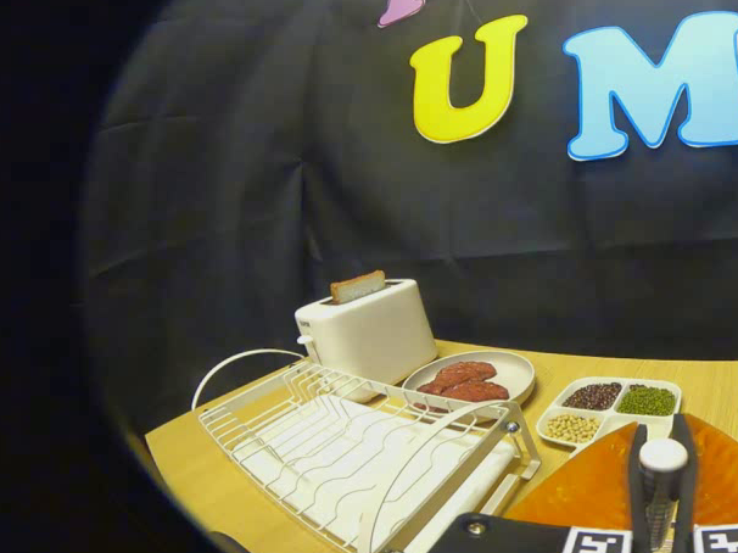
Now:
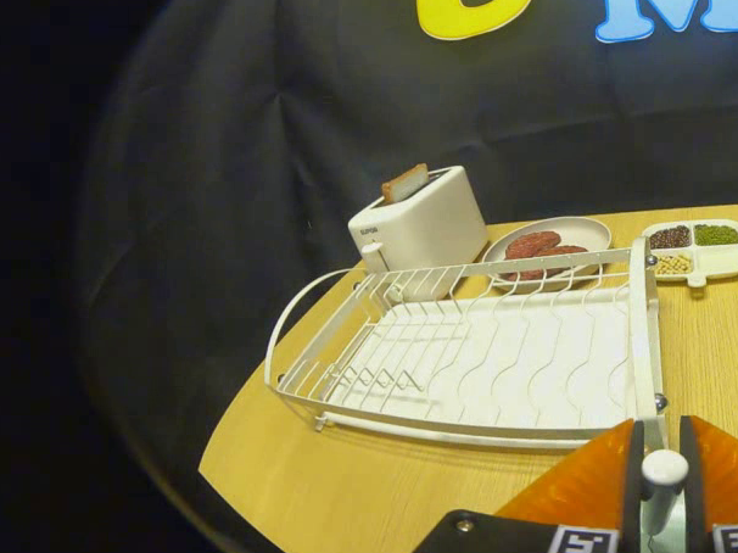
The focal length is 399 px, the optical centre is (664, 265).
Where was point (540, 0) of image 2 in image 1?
[518, 105]
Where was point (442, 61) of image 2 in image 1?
[431, 162]
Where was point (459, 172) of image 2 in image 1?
[411, 285]
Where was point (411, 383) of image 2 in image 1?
[289, 466]
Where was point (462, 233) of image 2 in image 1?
[396, 347]
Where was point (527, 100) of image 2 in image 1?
[498, 217]
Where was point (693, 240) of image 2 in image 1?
[616, 403]
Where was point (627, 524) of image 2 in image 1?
on the gripper
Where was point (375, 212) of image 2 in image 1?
[319, 308]
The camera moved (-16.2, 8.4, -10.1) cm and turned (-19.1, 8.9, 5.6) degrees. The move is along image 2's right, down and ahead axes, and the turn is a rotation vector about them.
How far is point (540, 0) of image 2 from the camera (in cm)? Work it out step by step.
Same point in image 1: (518, 105)
Lens distortion: too large to triangulate
Estimated depth ~ 55.4 cm
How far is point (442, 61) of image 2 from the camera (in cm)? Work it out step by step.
Same point in image 1: (431, 162)
Lens distortion: too large to triangulate
Estimated depth ~ 59.7 cm
